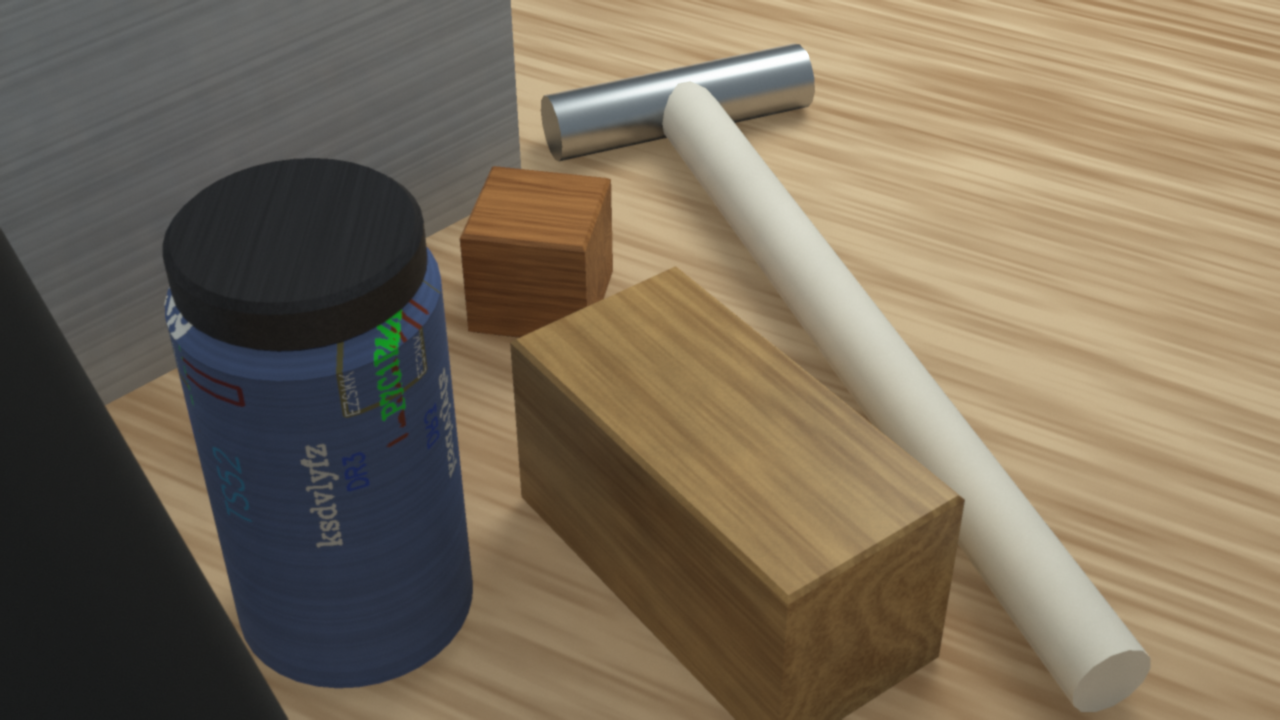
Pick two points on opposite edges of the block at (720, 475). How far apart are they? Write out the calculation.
Real span: about 14.3 cm
Edges: (567, 316), (911, 673)
Span in pixels = sqrt((911 - 567)^2 + (673 - 316)^2) = 496 px
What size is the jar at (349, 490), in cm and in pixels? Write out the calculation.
Real span: about 14.9 cm
Edges: (270, 162), (395, 677)
Span in pixels = sqrt((395 - 270)^2 + (677 - 162)^2) = 530 px
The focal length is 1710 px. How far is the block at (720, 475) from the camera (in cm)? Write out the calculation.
Distance = focal length * real span / span in pixels = 1710 * 14.3 / 496 = 49.3 cm
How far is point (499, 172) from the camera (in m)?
0.61
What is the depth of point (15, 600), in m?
0.22
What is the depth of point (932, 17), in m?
0.78
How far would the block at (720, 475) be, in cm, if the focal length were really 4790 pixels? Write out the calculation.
Distance = focal length * real span / span in pixels = 4790 * 14.3 / 496 = 138.1 cm
